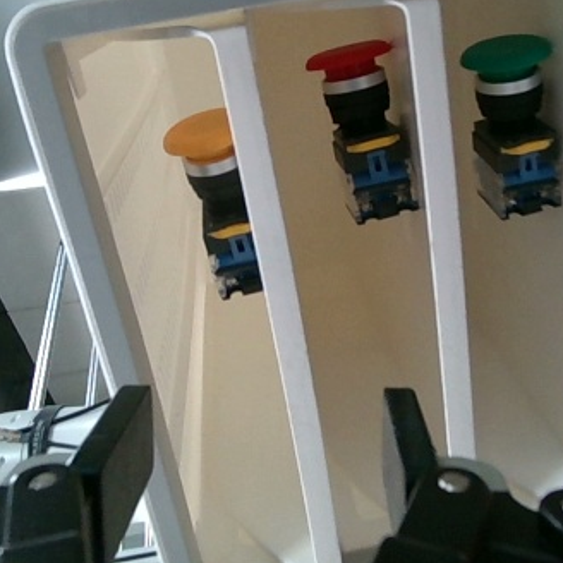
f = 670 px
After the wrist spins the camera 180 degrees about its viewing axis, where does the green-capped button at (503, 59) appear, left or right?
left
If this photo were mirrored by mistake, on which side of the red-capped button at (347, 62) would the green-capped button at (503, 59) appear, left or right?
left
